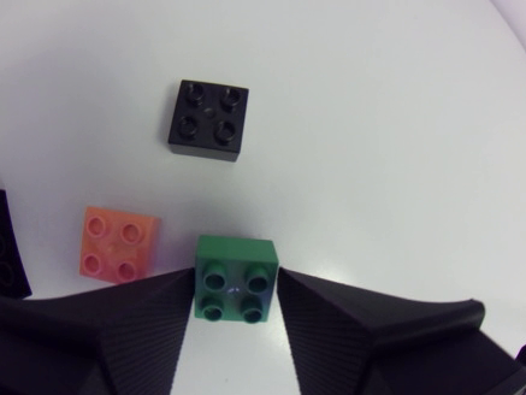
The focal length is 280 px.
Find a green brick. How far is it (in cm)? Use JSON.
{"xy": [238, 263], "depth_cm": 9.6}
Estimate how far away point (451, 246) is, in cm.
14.6
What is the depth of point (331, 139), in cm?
13.9
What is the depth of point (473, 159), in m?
0.15
